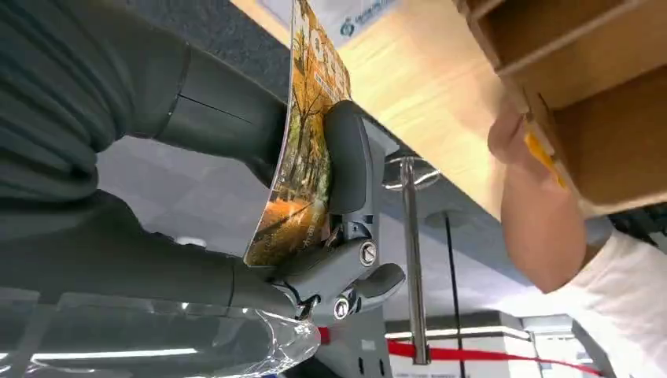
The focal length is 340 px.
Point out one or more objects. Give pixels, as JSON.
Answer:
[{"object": "card", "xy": [303, 142]}]

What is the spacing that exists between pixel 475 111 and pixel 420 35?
9.8 cm

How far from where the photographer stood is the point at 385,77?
27.4cm

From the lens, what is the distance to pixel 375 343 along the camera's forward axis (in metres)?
1.083

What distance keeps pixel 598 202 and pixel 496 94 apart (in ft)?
0.511

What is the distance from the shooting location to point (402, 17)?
230 millimetres

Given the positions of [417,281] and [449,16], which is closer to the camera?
[449,16]

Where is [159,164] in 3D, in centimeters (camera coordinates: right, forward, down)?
(-98.7, 191.5, -15.3)

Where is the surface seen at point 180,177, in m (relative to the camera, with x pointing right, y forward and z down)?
(-0.924, 2.046, -0.083)

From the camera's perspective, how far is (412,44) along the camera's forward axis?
248 millimetres

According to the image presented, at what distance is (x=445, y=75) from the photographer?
10.67 inches

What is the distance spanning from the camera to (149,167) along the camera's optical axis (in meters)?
1.939

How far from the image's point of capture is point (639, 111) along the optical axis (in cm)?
16.0

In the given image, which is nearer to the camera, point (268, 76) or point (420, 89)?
point (420, 89)

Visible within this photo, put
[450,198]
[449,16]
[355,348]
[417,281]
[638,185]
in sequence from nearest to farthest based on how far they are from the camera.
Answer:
[638,185] < [449,16] < [355,348] < [417,281] < [450,198]

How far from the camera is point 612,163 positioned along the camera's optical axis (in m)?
0.159

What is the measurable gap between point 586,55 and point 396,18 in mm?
116

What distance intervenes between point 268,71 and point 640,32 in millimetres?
1258
